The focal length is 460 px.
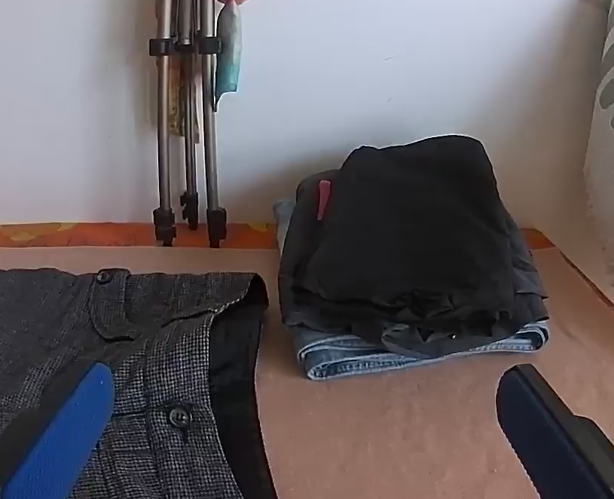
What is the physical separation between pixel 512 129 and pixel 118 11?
562 mm

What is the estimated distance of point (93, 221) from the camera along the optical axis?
62.4cm

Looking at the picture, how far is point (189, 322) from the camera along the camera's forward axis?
0.35 meters

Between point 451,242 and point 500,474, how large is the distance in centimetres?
21.1

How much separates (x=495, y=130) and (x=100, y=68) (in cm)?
54.7

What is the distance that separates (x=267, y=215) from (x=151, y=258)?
17.9 cm

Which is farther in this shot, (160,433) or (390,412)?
(390,412)

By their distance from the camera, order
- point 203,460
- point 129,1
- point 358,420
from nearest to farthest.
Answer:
point 203,460 < point 358,420 < point 129,1

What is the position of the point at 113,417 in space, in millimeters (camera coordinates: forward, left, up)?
(299, 139, -123)

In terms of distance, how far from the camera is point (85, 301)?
42.0 cm

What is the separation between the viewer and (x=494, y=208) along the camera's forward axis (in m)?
0.44

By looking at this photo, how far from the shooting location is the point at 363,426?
0.34m

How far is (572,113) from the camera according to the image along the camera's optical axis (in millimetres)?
603

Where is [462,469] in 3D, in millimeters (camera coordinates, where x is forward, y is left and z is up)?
(298, -113, -161)

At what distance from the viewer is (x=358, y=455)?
0.31 metres

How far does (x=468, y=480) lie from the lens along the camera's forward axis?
288 millimetres

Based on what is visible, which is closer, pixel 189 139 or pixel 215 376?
pixel 215 376

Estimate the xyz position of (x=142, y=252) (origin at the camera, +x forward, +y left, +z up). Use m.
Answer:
(0.546, 0.203, -0.006)

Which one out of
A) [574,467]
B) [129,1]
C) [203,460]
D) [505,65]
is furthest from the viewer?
[505,65]

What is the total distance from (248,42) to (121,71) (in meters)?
0.17

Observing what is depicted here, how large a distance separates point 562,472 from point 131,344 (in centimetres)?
32.6

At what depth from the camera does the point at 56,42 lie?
1.627 ft
